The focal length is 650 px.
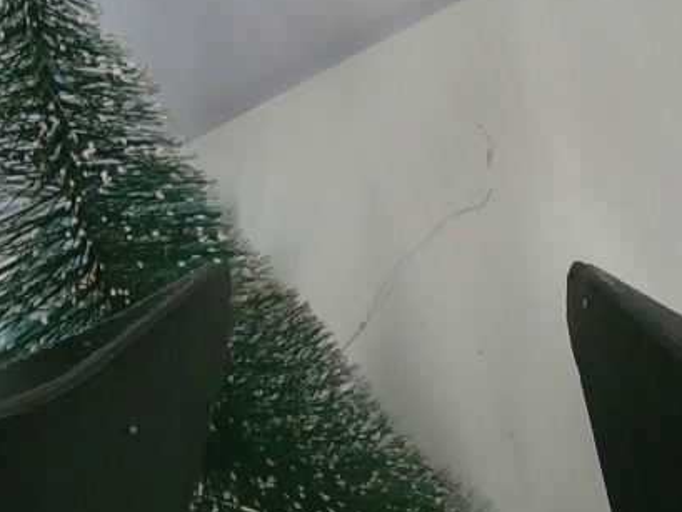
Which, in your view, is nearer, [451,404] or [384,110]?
[451,404]

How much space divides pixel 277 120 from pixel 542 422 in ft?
1.534

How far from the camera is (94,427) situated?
0.090 metres

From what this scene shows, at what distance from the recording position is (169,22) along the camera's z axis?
71.1 centimetres

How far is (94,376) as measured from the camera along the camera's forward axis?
9.0 centimetres

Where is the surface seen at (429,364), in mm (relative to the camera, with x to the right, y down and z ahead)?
(65, 79, 481)

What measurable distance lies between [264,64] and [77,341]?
698 mm

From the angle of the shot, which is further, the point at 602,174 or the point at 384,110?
the point at 384,110

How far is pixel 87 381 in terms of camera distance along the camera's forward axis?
89 mm

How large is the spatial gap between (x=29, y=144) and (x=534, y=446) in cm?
35.0

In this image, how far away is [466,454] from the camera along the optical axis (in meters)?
0.433

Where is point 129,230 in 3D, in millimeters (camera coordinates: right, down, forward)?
(-53, -7, 169)

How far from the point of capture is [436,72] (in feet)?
2.099

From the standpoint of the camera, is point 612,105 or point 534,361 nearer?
point 534,361

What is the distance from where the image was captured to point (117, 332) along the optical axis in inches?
4.19

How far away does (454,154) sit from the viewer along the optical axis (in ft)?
1.872

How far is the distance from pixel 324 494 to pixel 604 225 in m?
0.332

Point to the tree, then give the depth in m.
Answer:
[60,135], 0.160 m
